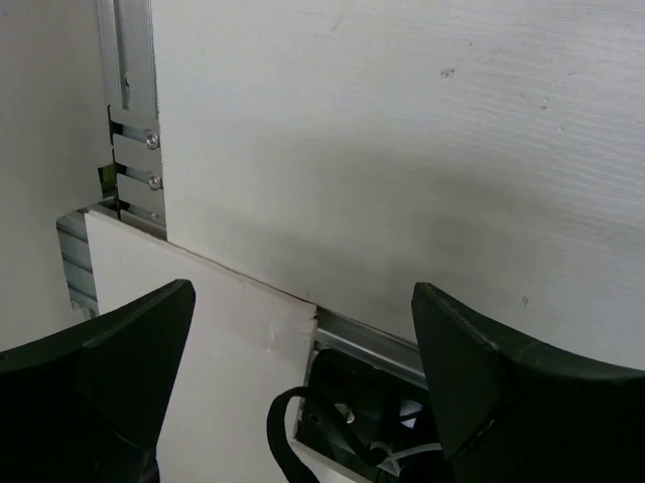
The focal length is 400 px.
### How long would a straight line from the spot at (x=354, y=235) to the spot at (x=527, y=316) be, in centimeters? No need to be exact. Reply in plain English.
I'd say 9 cm.

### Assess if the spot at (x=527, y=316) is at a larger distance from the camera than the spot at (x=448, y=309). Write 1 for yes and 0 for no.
1

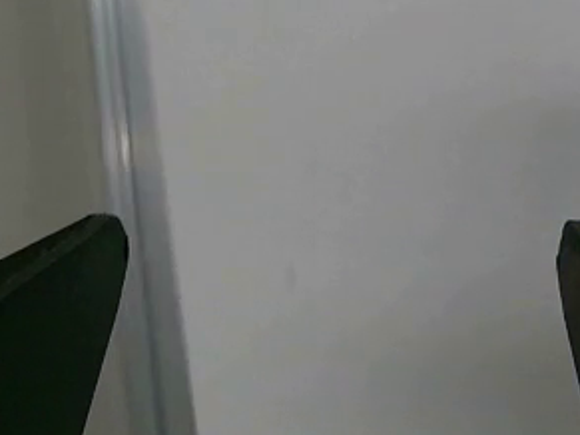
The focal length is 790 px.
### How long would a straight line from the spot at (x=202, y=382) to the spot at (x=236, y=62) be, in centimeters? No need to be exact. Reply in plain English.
I'd say 19 cm.

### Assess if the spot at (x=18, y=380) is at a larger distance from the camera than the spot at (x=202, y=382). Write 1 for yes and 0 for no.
0

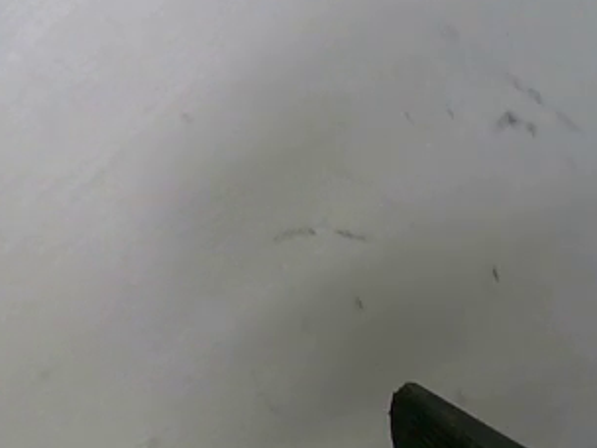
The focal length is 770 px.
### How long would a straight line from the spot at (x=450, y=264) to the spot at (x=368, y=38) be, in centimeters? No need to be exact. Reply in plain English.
I'd say 9 cm.

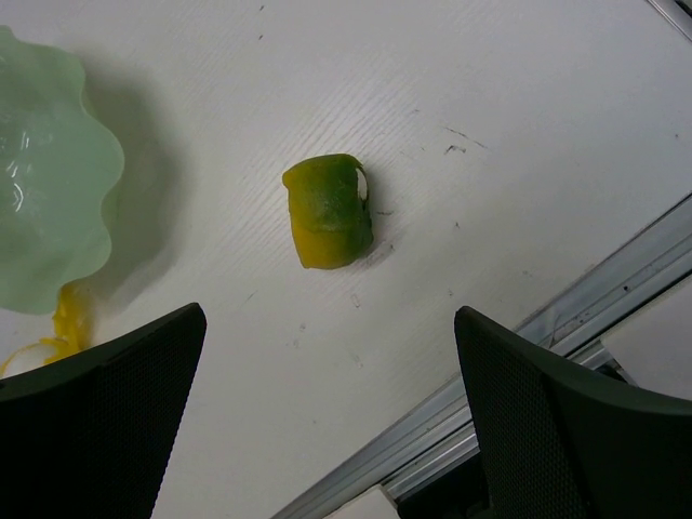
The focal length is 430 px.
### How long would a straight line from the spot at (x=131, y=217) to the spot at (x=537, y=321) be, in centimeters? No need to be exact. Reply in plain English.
I'd say 35 cm.

